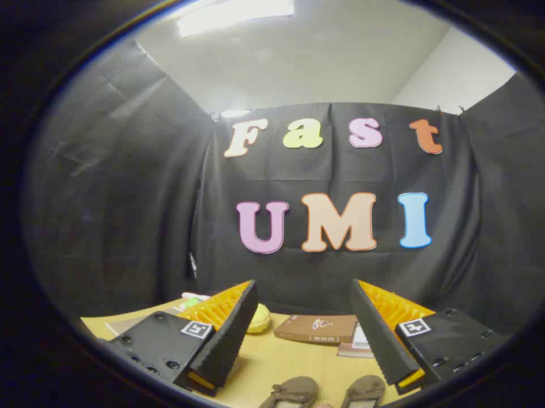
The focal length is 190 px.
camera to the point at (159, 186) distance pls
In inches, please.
Maybe 34.2in.
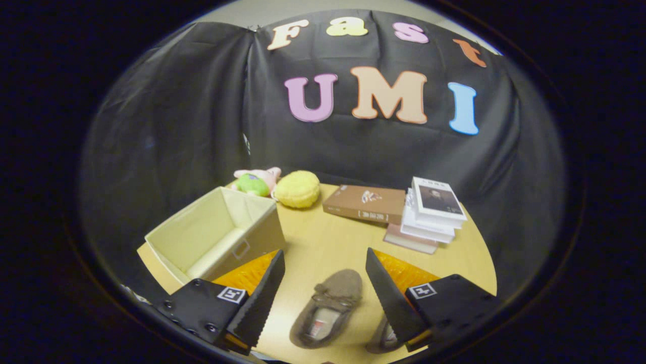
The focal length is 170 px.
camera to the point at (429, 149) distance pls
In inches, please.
Maybe 26.5in.
